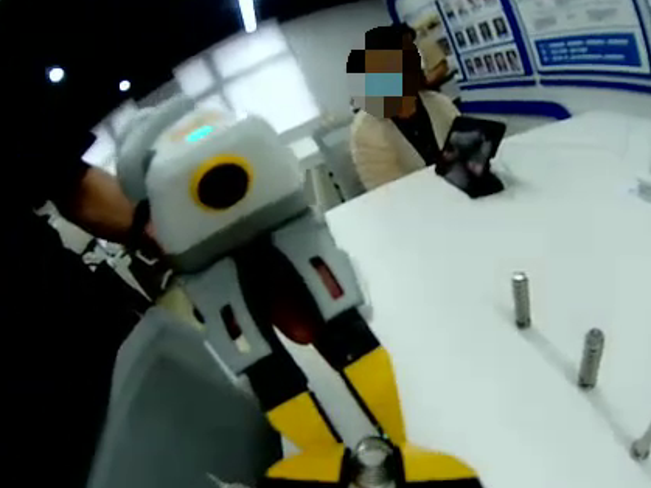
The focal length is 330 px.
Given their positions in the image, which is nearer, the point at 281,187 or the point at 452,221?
the point at 281,187

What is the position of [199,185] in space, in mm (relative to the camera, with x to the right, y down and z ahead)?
(-51, -24, 124)

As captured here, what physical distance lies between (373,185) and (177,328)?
2.610 ft

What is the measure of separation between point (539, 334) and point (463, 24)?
3.62 meters

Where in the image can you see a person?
[400, 112]

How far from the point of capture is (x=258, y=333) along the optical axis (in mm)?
140

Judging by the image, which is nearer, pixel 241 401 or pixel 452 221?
pixel 241 401

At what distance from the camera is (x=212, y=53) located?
3811 millimetres

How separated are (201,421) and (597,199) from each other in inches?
23.86

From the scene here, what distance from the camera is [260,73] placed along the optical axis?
4.00 meters

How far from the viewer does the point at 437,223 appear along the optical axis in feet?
1.66

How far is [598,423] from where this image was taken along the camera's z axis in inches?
5.57

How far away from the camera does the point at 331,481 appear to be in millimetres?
69

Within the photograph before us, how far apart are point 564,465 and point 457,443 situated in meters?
0.08

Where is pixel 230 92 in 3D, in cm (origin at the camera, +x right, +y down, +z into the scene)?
(-134.2, -209.8, 402.9)

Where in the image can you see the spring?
(372,456)

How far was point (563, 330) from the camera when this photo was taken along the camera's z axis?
228 mm

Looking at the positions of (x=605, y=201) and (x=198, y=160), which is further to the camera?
(x=605, y=201)

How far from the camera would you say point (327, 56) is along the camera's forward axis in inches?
159.17
